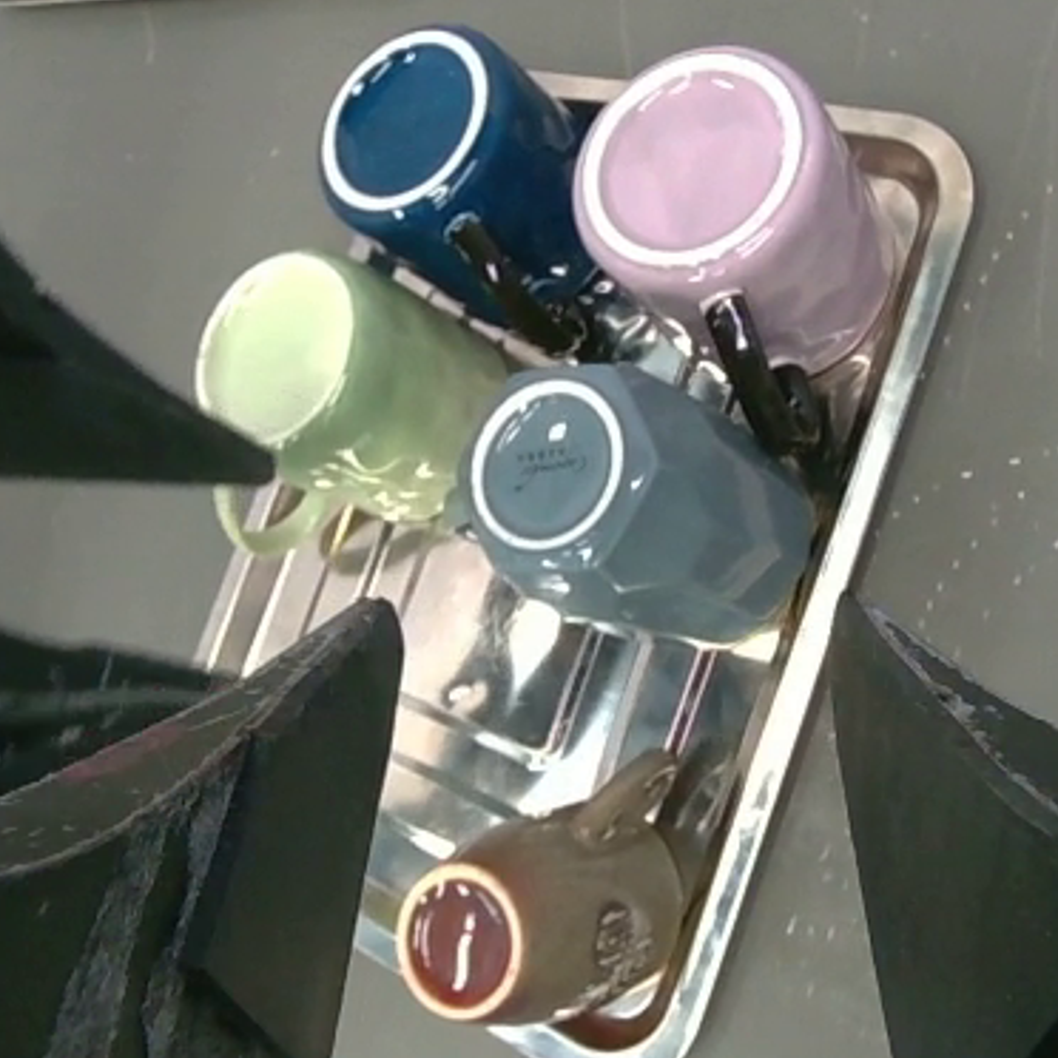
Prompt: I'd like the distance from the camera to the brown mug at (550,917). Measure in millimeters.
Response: I'd estimate 311 mm.

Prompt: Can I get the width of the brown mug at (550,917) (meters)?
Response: I'd estimate 0.061 m.

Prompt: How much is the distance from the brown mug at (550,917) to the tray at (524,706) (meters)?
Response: It's about 0.112 m.

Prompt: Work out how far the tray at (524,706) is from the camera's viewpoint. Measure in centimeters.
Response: 41.5 cm from the camera.

